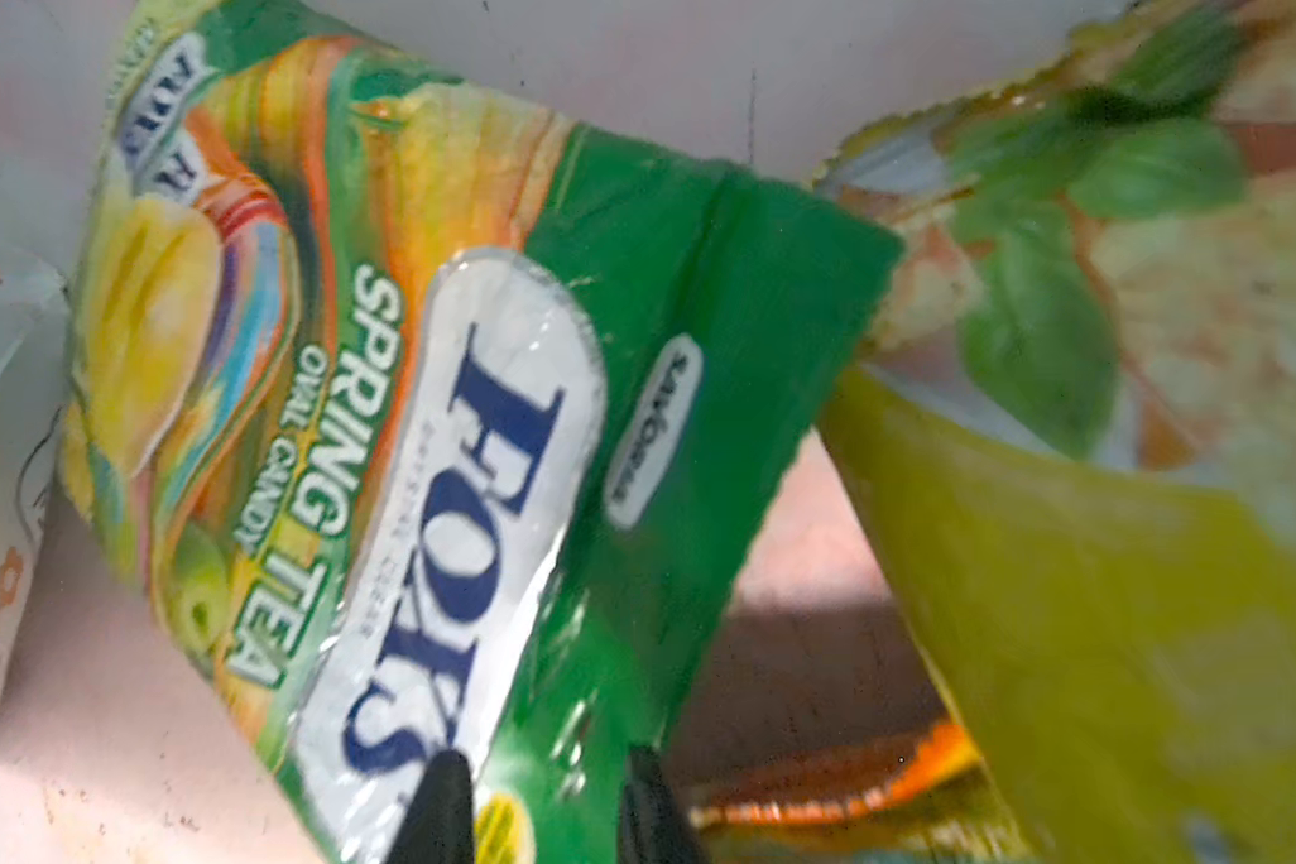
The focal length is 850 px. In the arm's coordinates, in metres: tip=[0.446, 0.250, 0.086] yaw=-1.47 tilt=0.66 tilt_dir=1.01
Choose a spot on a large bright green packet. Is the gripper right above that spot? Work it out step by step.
Large bright green packet: pixel (462, 346)
Where the gripper would land: (596, 713)
Offset right in the image ≈ -0.022 m
Offset up in the image ≈ 0.042 m
Image right, in the arm's axes = (cos(yaw), sin(yaw)) = (cos(-1.47), sin(-1.47)) = (0.101, -0.995)
Image up, in the arm's axes = (-sin(yaw), cos(yaw)) = (0.995, 0.101)
Move = offset right × image right + offset up × image up = -0.022 × (0.101, -0.995) + 0.042 × (0.995, 0.101) = (0.040, 0.026) m
New position = tip + move = (0.446, 0.250) + (0.040, 0.026) = (0.486, 0.276) m
Distance to move = √(0.040² + 0.026²) = 0.048 m
Lined up (within 0.02 m)? 0.048 ≥ 0.02, so no
